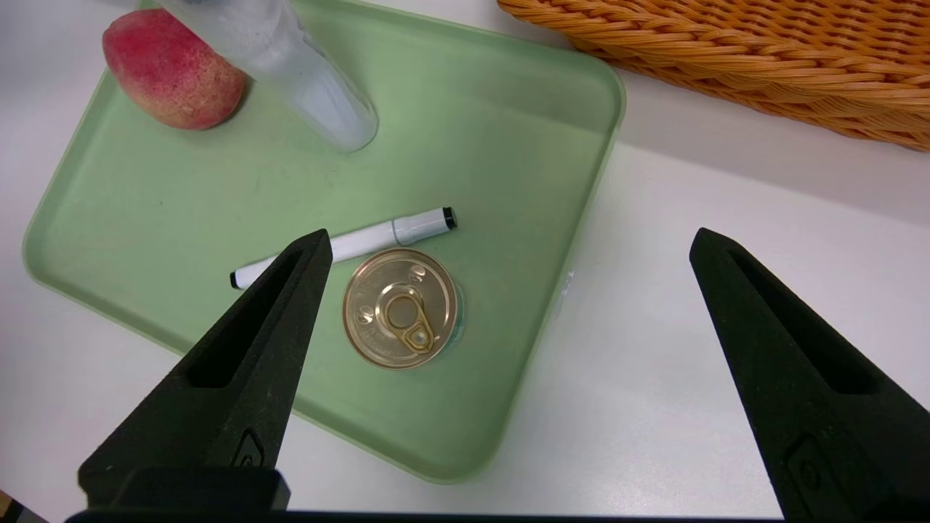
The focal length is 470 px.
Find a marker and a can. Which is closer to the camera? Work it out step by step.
Marker: pixel (363, 242), depth: about 29.0 cm
Can: pixel (399, 309), depth: about 25.9 cm
Depths: 25.9 < 29.0
Closer to the camera: can
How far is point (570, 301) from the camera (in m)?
0.28
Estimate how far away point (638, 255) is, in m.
0.27
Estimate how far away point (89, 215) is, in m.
0.35
